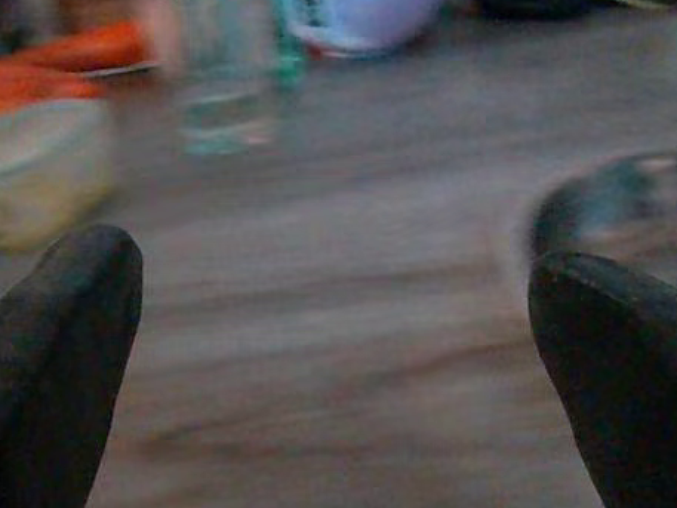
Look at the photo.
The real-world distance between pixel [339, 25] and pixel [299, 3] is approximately 39 mm.
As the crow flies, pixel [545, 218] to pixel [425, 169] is 95 mm.
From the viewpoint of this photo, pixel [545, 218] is 205 mm away.
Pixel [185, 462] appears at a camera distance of 157 mm.
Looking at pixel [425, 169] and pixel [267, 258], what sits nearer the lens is pixel [267, 258].
